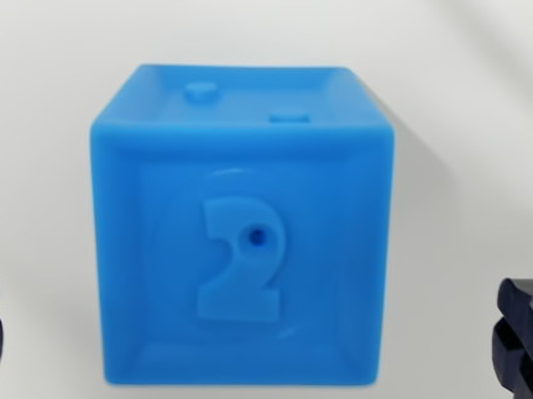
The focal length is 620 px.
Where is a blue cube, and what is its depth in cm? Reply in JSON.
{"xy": [241, 180], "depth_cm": 11.1}
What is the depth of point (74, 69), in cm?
15.3
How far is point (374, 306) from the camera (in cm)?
11.6
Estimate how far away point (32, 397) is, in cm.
18.0
